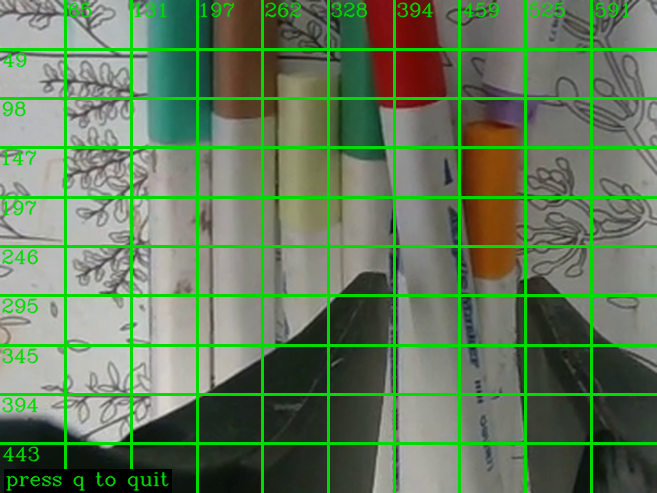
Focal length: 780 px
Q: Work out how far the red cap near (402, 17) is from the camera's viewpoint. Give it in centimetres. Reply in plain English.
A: Measured from the camera, the red cap near (402, 17) is 13 cm away.
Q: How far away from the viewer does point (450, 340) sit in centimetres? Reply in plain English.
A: The camera's distance to point (450, 340) comes out to 15 cm.
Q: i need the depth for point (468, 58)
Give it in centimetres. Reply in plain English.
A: Along the camera's viewing axis, point (468, 58) is 15 cm out.
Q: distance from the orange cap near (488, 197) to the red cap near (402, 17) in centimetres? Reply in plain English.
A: The distance separating the orange cap near (488, 197) and the red cap near (402, 17) is roughly 4 cm.
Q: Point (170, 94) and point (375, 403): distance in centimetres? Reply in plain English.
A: Taking depth into account, point (170, 94) and point (375, 403) are 7 cm apart.
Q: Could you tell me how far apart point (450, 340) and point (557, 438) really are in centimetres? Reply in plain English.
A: The estimated distance from point (557, 438) to point (450, 340) is 7 cm.
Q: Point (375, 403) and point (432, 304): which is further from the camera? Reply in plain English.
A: Of point (375, 403) and point (432, 304), the camera is farther from point (432, 304).
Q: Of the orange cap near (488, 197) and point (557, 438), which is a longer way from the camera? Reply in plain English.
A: Comparing point (557, 438) and the orange cap near (488, 197), the more distant object is the orange cap near (488, 197).
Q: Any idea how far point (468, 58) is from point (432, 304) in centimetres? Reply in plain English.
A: distance from point (468, 58) to point (432, 304) is roughly 5 cm
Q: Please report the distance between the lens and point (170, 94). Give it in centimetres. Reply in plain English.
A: Point (170, 94) is at a depth of 16 cm.
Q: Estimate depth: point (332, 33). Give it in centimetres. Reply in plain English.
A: Point (332, 33) lies at roughly 15 cm from the camera.
